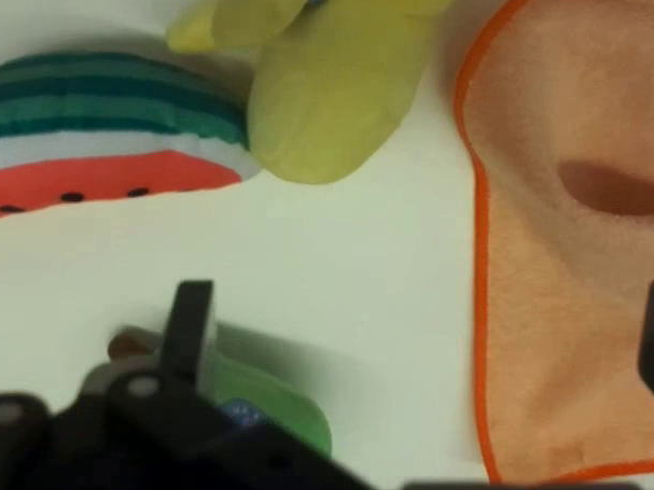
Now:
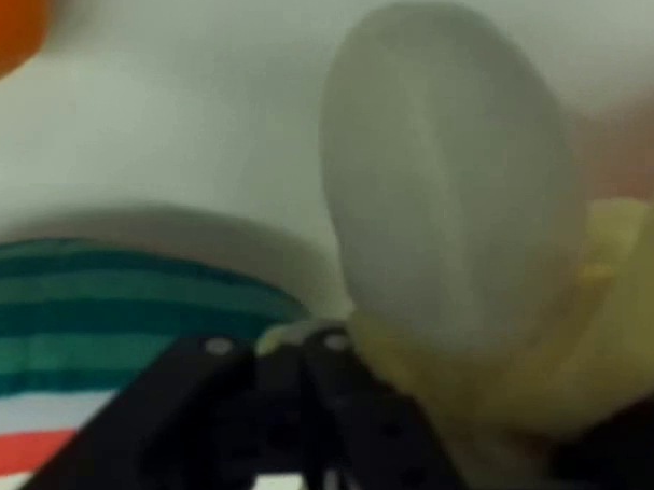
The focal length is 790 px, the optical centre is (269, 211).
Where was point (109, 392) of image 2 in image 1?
[117, 131]
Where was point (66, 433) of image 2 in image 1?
[88, 161]
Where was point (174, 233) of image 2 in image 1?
[158, 54]
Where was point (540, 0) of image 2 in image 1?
out of view
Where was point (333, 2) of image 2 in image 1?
out of view
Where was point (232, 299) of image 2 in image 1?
[197, 85]
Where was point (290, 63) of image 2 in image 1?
out of view
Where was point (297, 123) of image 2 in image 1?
out of view
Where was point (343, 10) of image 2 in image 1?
out of view
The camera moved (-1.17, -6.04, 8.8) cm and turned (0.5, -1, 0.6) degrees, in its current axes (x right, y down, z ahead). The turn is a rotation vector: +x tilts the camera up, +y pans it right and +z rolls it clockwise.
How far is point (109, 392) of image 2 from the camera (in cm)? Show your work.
Same point in image 1: (117, 131)
Lens distortion: small
Corrected for the turn = (117, 131) rotated by (-0.5, 1, -0.6) degrees = (131, 140)
Shift in y = 140 - 392 = -252 px
Pixels from centre = 140 - 211 = -71 px
Depth = (focal length * move down - pixels from centre * move ahead) / shift = (790 * (-6.04) - (-71) * 8.8) / (-252) = (-4771.6 - (-624.8)) / (-252) = -4146.8 / (-252) = 16.5 cm
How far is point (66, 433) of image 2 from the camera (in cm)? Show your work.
Same point in image 1: (88, 161)
Lens distortion: small
Corrected for the turn = (88, 161) rotated by (-0.5, 1, -0.6) degrees = (102, 170)
Shift in y = 170 - 433 = -263 px
Pixels from centre = 170 - 211 = -41 px
Depth = (focal length * move down - pixels from centre * move ahead) / shift = (790 * (-6.04) - (-41) * 8.8) / (-263) = (-4771.6 - (-360.8)) / (-263) = -4410.8 / (-263) = 16.8 cm
